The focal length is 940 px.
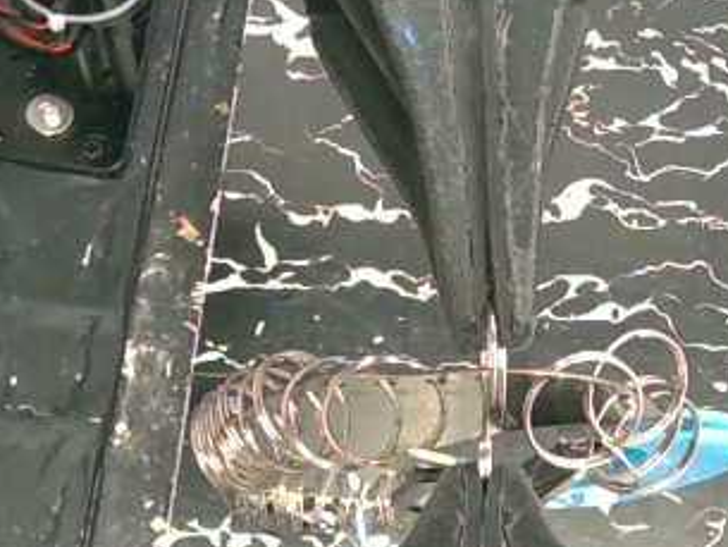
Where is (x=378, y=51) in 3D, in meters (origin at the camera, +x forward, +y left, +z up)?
(0.155, -0.003, 0.035)

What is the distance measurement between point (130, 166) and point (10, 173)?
0.168 ft

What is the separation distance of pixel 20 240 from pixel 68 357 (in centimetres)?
5.8

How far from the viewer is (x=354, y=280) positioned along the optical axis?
17.83 inches

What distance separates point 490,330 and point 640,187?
0.37 meters

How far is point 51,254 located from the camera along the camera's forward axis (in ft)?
1.45

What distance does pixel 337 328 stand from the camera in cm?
44.4

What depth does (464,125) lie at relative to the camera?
139mm

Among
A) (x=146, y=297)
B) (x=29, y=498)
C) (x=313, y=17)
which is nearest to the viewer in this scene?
(x=313, y=17)

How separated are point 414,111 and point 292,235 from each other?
32.0 cm

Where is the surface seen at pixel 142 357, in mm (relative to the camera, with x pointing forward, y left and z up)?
(433, 98, -38)

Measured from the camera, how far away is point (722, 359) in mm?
462

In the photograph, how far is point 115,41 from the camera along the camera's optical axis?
472mm

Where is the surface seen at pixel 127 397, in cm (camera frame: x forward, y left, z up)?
(42.6, 10.3, -5.5)

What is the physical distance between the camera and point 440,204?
142 millimetres

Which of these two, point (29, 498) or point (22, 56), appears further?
point (22, 56)

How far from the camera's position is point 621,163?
0.49 m

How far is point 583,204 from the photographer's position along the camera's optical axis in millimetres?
483

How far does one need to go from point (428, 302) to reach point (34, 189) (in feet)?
0.61

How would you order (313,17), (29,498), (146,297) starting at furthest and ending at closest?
(146,297), (29,498), (313,17)

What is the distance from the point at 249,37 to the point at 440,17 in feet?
1.22

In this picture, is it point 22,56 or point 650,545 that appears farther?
point 22,56
